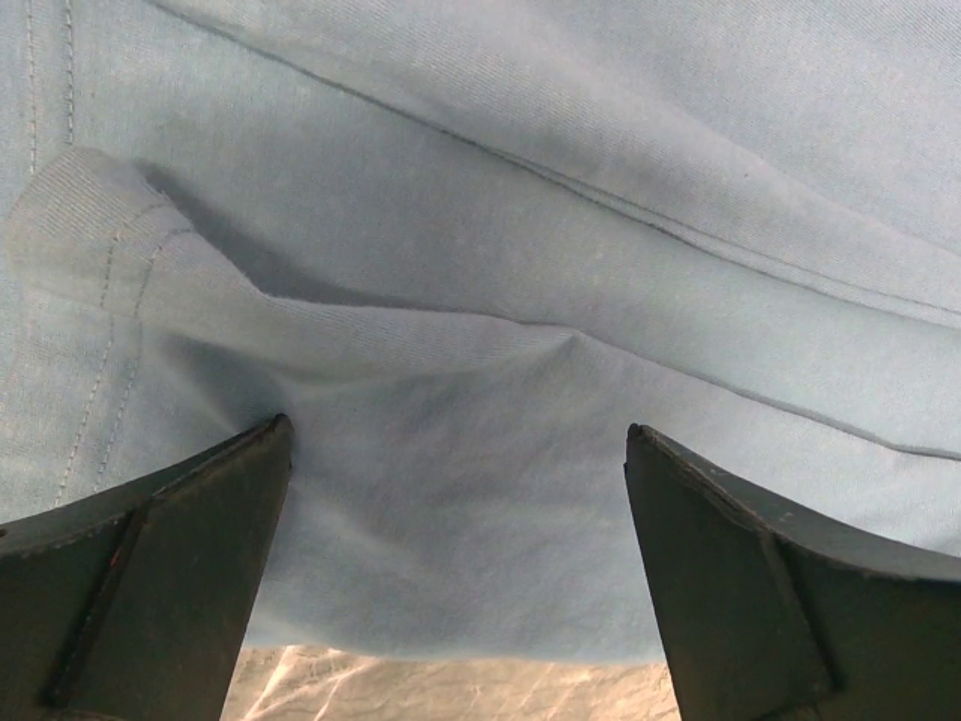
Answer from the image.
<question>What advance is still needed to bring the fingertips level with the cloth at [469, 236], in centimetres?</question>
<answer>4 cm</answer>
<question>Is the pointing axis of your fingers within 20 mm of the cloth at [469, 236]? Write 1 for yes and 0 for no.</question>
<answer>0</answer>
